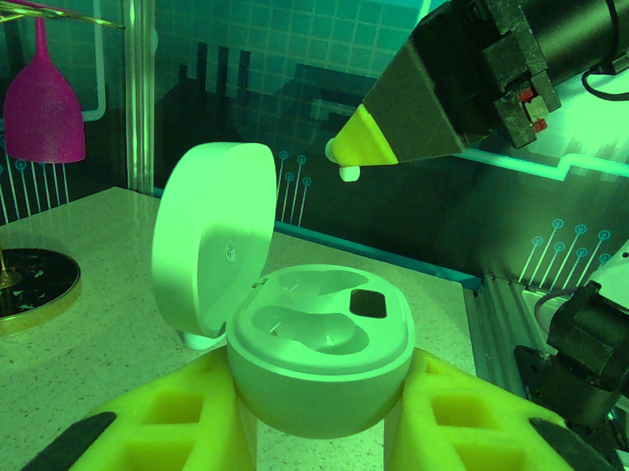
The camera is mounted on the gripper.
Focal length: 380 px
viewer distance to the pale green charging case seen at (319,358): 6.5 centimetres.
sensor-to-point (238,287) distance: 9.8 centimetres.
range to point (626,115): 56.3 centimetres.
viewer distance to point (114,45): 68.2 centimetres.
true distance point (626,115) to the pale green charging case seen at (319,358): 70.9 centimetres.
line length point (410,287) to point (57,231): 56.0 centimetres.
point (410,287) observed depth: 61.8 centimetres.
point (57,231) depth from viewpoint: 58.6 centimetres.
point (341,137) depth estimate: 21.0 centimetres.
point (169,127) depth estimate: 77.8 centimetres.
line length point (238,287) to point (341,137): 13.5 centimetres.
